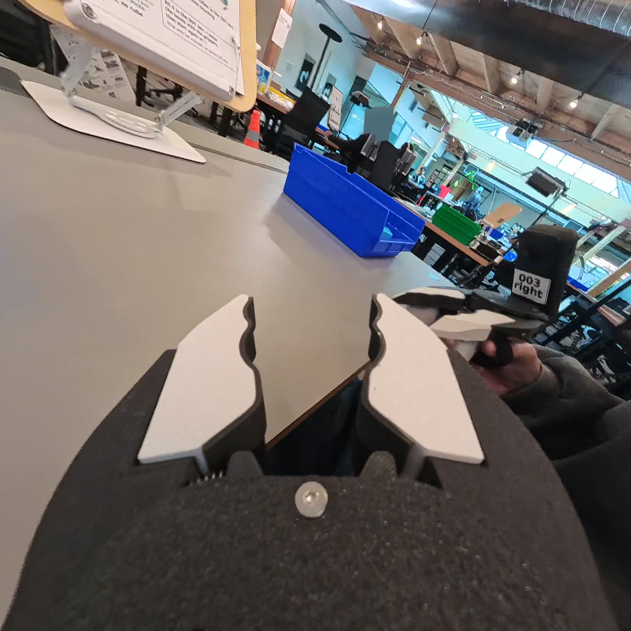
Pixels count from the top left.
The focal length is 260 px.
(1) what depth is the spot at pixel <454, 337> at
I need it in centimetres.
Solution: 23.4
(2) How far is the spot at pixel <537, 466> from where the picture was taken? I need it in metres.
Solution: 0.058
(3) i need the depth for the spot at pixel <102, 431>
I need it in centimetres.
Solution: 6.5
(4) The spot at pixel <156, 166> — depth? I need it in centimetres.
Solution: 40.3
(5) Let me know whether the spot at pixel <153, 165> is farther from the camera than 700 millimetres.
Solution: No
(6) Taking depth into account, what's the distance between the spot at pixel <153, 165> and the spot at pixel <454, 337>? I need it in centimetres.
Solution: 47.4
